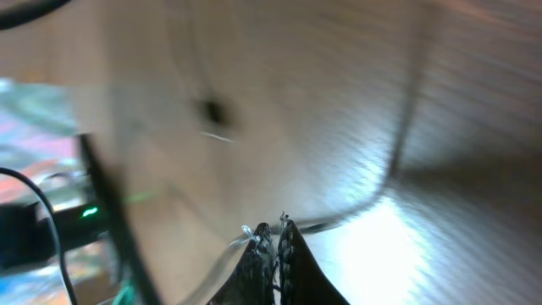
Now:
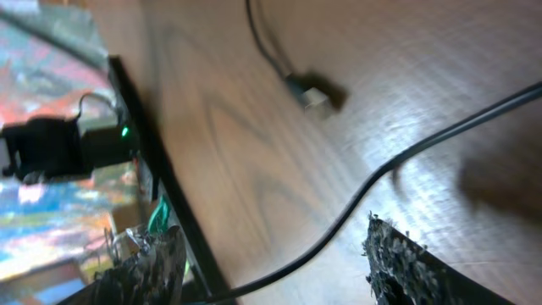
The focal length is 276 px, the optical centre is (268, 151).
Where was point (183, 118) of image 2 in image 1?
[147, 200]
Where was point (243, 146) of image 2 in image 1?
[199, 232]
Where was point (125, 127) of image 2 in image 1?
[93, 206]
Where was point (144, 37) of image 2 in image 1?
[113, 124]
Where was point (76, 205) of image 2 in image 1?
[29, 285]
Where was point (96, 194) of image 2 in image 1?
[55, 269]
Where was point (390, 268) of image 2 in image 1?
on the gripper
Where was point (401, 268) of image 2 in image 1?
on the gripper
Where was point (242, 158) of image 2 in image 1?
[199, 243]
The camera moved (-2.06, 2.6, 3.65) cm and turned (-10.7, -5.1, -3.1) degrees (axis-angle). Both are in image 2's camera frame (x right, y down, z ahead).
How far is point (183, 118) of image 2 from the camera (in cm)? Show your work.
In image 1: (147, 200)
Lens distortion: small
Corrected for the turn = (147, 200) rotated by (10.7, 5.1, 3.1) degrees = (176, 142)
Parallax in y = 142 - 118 = 24 px
Pixels from centre = 142 - 151 = -9 px
Depth = (focal length × move down - pixels from centre × move ahead) / parallax = (276 × 2.6 - (-9) × 3.65) / 24 = (717.6 - (-32.85)) / 24 = 750.45 / 24 = 31.3 cm
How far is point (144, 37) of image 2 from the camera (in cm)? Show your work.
In image 1: (113, 124)
Lens distortion: small
Corrected for the turn = (113, 124) rotated by (10.7, 5.1, 3.1) degrees = (142, 65)
Parallax in y = 65 - 37 = 28 px
Pixels from centre = 65 - 151 = -86 px
Depth = (focal length × move down - pixels from centre × move ahead) / parallax = (276 × 2.6 - (-86) × 3.65) / 28 = (717.6 - (-313.9)) / 28 = 1031.5 / 28 = 36.8 cm
